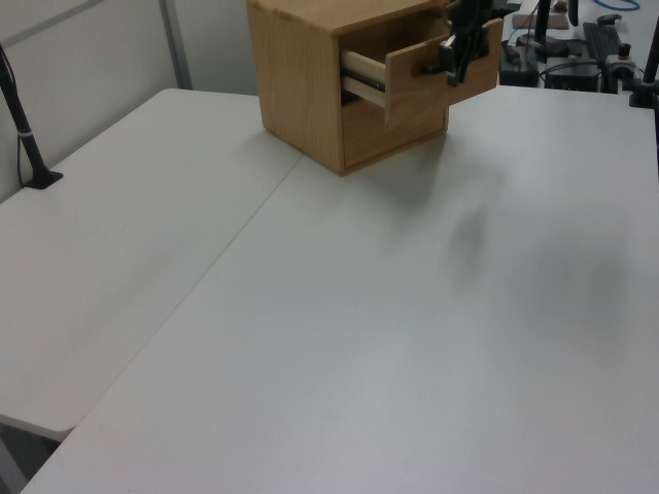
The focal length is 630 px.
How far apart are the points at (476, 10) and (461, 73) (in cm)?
14.9
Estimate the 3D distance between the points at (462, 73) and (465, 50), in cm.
6.7
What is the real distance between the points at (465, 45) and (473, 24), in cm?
4.7
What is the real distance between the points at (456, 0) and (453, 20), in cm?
3.5
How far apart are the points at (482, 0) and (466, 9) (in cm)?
3.1
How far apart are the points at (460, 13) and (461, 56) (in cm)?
8.2
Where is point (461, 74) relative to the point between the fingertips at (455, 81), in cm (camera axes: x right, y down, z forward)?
1.1, -1.3, -0.5
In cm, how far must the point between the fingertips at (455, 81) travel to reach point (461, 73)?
1.9
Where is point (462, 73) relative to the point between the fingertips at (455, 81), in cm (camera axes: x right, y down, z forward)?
1.2, -1.4, -0.8
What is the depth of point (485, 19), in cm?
110.3
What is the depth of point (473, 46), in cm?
116.4
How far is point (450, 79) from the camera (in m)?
1.197
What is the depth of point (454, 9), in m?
1.099
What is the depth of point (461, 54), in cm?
115.1
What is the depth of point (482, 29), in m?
1.181
